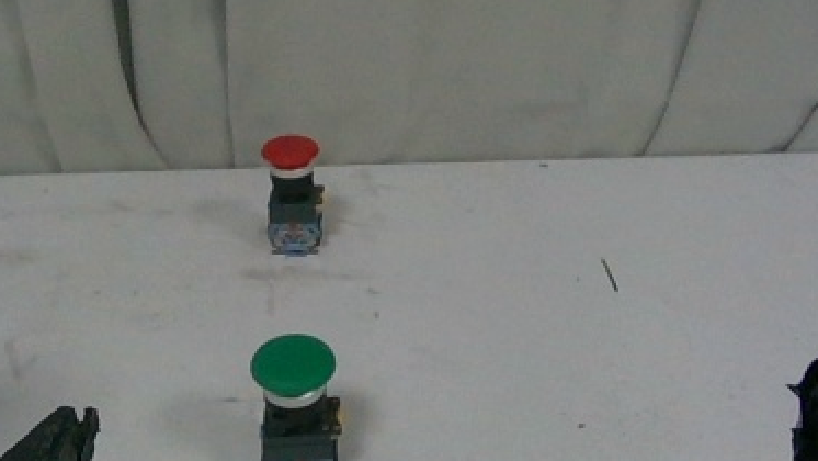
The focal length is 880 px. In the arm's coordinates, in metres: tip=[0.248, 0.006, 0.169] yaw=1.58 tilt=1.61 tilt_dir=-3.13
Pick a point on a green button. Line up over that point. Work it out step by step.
Green button: at (290, 367)
Spot straight below the gripper: below the image
Error right in the image ≈ -0.036 m
Error up in the image ≈ 0.233 m
Image right, in the arm's axes = (cos(yaw), sin(yaw)) = (cos(1.58), sin(1.58)) = (-0.009, 1.000)
Image up, in the arm's axes = (-sin(yaw), cos(yaw)) = (-1.000, -0.009)
Move = error right × image right + error up × image up = -0.036 × (-0.009, 1.000) + 0.233 × (-1.000, -0.009) = (-0.233, -0.038) m
Target = tip + move = (0.248, 0.006) + (-0.233, -0.038) = (0.015, -0.032) m
Length of the move = √((-0.233)² + (-0.038)²) = 0.236 m
Lined up already (within 0.02 m)? 0.236 ≥ 0.02, so no
